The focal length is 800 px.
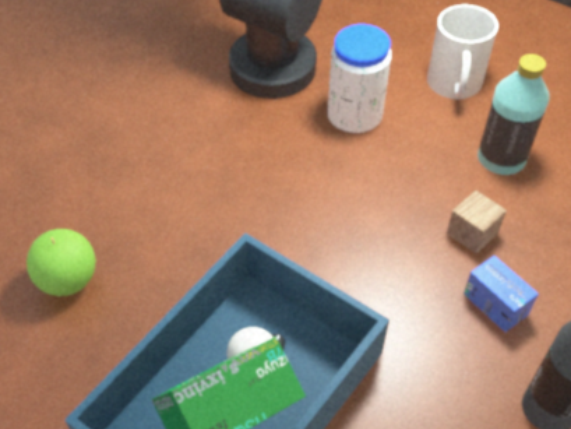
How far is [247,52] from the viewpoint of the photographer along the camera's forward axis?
119.0cm

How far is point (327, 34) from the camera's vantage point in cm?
128.6

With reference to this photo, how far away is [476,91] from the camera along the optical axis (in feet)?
3.925

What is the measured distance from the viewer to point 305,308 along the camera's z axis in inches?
37.54

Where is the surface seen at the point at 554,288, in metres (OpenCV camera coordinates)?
(0.326, 0.090, 0.985)

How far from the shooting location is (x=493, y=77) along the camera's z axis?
122.1 cm

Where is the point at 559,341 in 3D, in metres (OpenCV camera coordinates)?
(0.262, 0.123, 0.777)

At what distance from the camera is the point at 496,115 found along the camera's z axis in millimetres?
1040

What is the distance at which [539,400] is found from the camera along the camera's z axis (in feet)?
2.750

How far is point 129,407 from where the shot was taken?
0.876 metres

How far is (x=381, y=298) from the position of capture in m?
0.974

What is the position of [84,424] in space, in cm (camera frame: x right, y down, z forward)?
(-21.0, 21.9, 81.1)

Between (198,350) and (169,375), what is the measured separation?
0.151 ft

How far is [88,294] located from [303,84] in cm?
45.2

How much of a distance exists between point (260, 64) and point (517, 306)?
514 mm

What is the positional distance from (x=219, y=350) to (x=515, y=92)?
1.572ft
